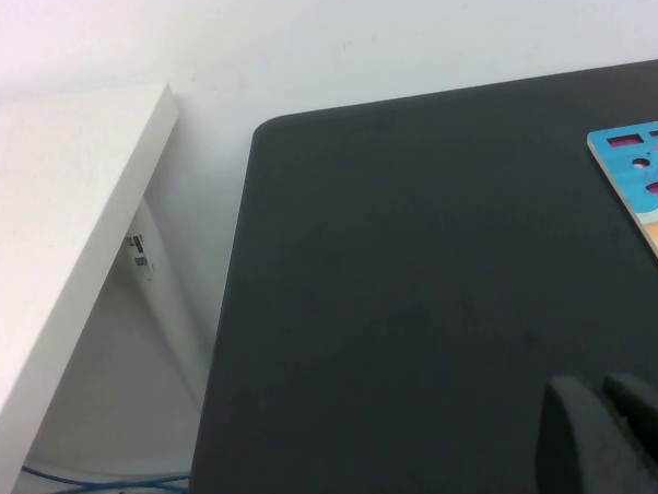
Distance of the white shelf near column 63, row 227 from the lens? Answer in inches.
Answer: 19.4 inches
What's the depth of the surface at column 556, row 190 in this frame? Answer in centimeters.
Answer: 49.6 centimeters
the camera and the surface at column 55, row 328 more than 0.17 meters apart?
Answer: yes
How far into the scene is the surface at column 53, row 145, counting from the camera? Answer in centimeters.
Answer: 59.6 centimeters
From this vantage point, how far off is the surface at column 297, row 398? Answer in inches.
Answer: 14.8 inches
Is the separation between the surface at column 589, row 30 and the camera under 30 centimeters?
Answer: no
